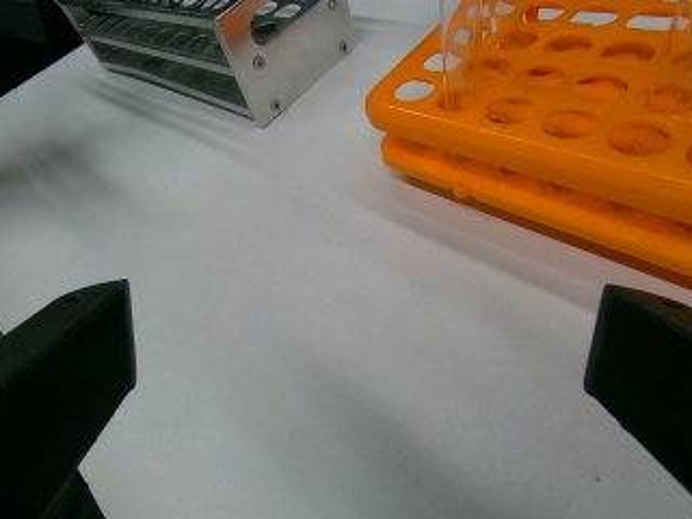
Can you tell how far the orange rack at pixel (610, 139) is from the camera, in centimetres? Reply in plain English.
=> The orange rack at pixel (610, 139) is at a depth of 16.4 cm.
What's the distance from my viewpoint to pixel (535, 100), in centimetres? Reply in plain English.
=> The depth of pixel (535, 100) is 18.4 cm.
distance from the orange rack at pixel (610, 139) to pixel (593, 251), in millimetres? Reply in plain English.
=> The straight-line distance between the orange rack at pixel (610, 139) and pixel (593, 251) is 48 mm.
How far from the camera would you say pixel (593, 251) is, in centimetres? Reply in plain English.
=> The camera is separated from pixel (593, 251) by 19.3 cm.
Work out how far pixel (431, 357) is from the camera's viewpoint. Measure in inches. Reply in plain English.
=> Seen from the camera, pixel (431, 357) lies at a depth of 7.2 in.
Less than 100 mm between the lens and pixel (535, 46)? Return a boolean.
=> False
